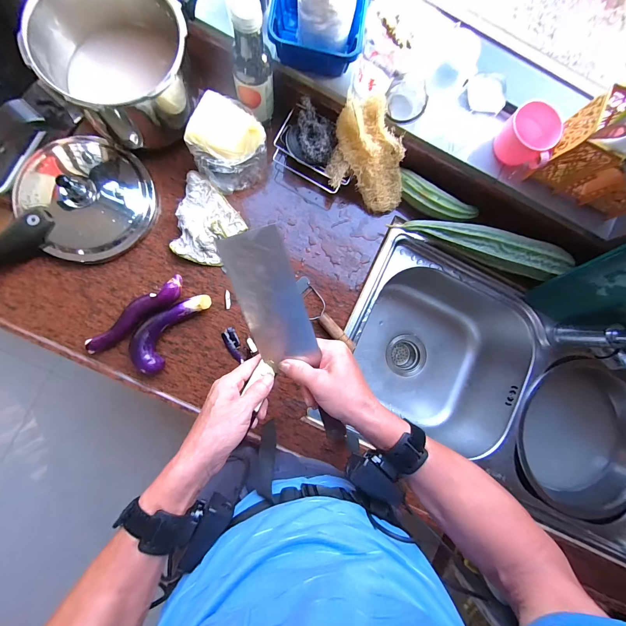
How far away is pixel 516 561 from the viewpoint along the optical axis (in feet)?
0.963

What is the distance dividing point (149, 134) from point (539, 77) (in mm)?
680

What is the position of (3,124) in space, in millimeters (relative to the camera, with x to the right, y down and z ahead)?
(-440, -268, 430)

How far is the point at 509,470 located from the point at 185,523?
61.4 centimetres

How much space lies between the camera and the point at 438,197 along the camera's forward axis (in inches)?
22.20

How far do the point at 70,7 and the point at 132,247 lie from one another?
34.0 cm

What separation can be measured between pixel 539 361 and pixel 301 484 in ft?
1.840

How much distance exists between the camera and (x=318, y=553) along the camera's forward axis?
10.87 inches

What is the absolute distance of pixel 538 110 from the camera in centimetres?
50.3

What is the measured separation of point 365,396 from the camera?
0.349 meters

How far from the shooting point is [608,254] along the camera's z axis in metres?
0.483

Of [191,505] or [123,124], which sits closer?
[191,505]

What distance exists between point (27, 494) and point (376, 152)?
2.083 meters

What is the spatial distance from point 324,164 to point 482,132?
287 mm

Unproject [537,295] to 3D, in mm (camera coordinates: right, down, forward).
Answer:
(446, -34, 600)

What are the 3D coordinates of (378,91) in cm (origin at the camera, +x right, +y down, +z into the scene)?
(11.0, -37.3, 50.9)

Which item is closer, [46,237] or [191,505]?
[191,505]

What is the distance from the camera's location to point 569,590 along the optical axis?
0.891 feet

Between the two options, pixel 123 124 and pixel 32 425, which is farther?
pixel 32 425

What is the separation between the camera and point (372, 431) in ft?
1.120

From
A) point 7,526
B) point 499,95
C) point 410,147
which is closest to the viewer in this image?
point 499,95

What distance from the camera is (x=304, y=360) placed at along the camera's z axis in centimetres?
38.2

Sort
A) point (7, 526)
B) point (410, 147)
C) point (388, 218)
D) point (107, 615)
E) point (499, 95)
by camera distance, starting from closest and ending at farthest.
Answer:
point (107, 615)
point (499, 95)
point (410, 147)
point (388, 218)
point (7, 526)
